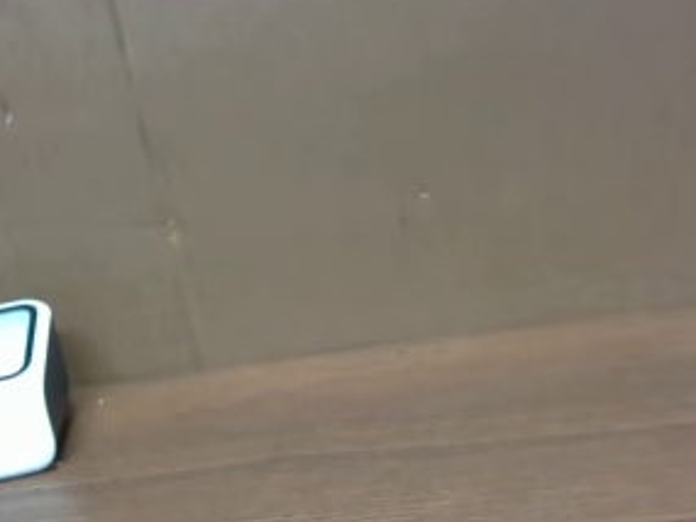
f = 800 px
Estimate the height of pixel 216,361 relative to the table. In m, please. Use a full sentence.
Measured up from the table, pixel 216,361 is at 0.000 m.
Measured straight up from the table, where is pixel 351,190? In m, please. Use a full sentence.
Measured up from the table, pixel 351,190 is at 0.123 m.
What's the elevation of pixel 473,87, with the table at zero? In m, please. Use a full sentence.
Relative to the table, the height of pixel 473,87 is 0.181 m.
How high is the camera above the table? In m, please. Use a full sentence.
The lens's height over the table is 0.252 m.
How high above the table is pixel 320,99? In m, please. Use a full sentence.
Measured up from the table, pixel 320,99 is at 0.191 m.
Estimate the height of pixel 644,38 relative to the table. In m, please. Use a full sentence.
Measured up from the table, pixel 644,38 is at 0.192 m.
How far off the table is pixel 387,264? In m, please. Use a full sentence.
Pixel 387,264 is 0.064 m above the table.
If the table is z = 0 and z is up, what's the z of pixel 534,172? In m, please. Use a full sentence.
Pixel 534,172 is 0.115 m above the table.
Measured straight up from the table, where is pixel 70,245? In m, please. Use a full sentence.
Pixel 70,245 is 0.116 m above the table.
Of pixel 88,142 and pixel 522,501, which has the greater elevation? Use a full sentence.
The one that's higher is pixel 88,142.
